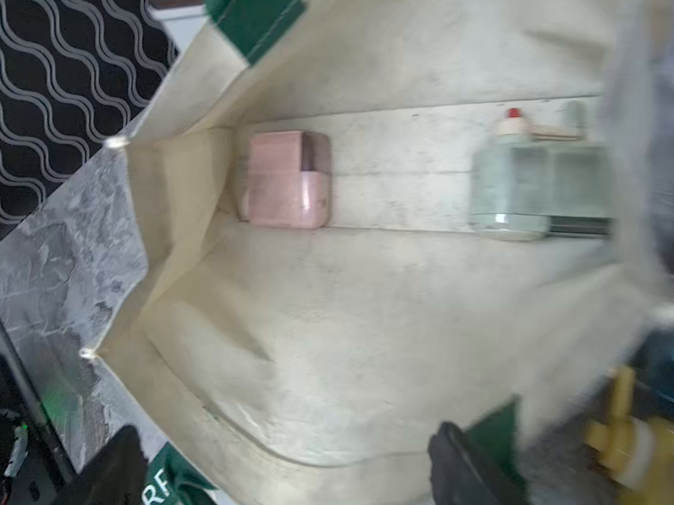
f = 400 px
Which one's further back, the spot at pixel 8,493 or the spot at pixel 48,217?
Answer: the spot at pixel 48,217
What's the distance from my viewpoint to the spot at pixel 62,176?
Answer: approx. 53.2 centimeters
Quick sanity check: the spot at pixel 42,151 more than 90 centimeters out from the camera?
Answer: nope
What's the z-distance of the spot at pixel 128,460 from the camera?
Answer: approx. 8.2 centimeters
depth check: the spot at pixel 216,495 beyond the spot at pixel 69,266?
Answer: nope
